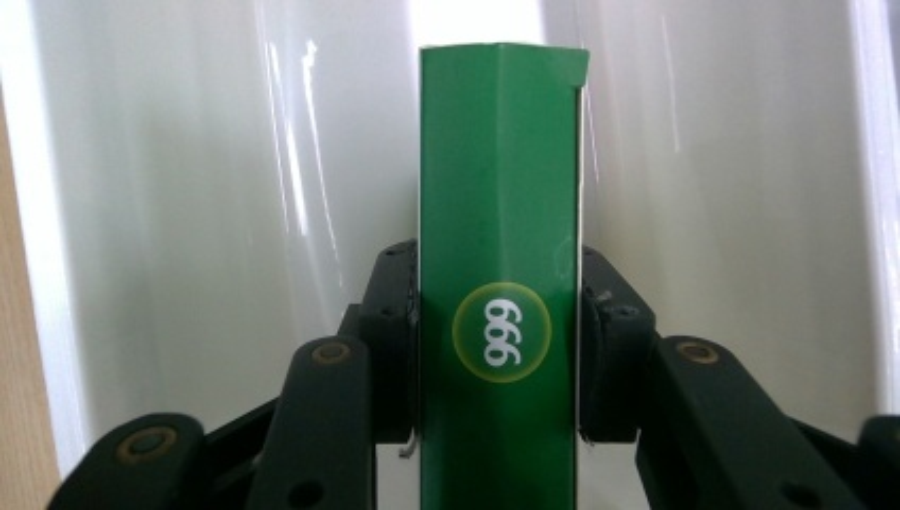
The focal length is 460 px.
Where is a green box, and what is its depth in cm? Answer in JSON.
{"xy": [502, 90], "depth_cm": 7.9}
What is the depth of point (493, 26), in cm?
21.7
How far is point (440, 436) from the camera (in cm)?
8.4
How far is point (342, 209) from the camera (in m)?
0.217
